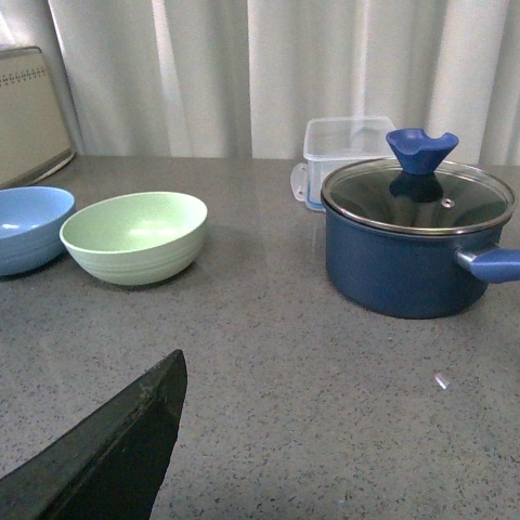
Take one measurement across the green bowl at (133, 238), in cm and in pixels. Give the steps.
Physical size ~ 11.6 cm
Opposite edges: (69, 252), (203, 226)
Apparent size = sqrt((203 - 69)**2 + (252 - 226)**2) = 136 px
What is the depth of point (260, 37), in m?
0.658
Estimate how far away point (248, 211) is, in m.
0.568
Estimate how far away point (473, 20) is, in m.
0.614
